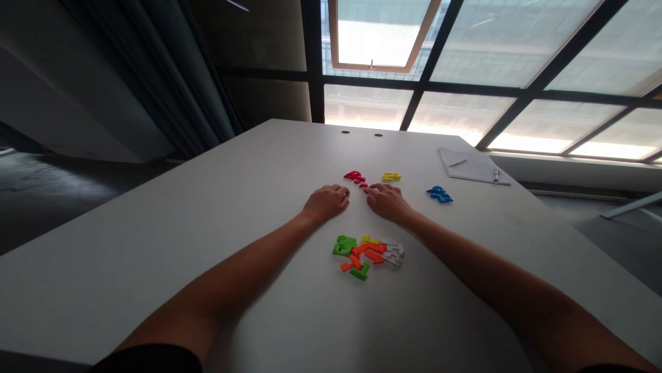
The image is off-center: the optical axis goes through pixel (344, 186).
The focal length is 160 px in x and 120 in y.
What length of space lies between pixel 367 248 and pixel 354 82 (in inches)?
61.20

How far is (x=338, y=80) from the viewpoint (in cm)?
124.1

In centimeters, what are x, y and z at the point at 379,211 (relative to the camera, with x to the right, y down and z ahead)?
(9.1, 8.5, 41.7)

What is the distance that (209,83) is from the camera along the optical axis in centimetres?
120.9

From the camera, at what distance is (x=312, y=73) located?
1.214 m

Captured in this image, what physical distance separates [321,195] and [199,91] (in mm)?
1630

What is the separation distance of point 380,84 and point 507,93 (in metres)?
1.006

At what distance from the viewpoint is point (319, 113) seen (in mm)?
1459

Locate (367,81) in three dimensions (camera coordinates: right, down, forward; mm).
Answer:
(184, -1081, 1253)

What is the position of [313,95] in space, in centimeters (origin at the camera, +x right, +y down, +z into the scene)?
(-26.3, -101.8, 135.9)

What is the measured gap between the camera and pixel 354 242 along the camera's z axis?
0.352 metres

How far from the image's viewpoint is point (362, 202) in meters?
0.464

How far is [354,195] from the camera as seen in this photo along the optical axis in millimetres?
492

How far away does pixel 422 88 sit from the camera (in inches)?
47.02

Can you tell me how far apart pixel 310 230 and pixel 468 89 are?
1.755 m

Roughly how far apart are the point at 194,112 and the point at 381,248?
1.885 metres

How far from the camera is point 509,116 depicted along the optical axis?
140.5 centimetres

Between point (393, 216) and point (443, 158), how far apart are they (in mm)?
545
